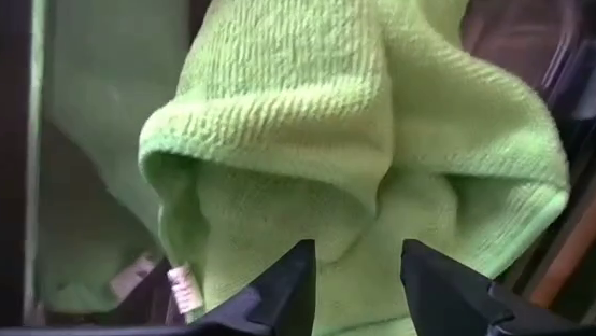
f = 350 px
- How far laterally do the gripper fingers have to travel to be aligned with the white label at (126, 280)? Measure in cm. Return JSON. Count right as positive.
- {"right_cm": -11.6}
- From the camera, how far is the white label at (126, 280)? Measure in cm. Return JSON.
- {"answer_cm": 17.8}
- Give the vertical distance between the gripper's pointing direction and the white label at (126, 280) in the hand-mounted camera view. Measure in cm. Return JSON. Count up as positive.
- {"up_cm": -4.9}
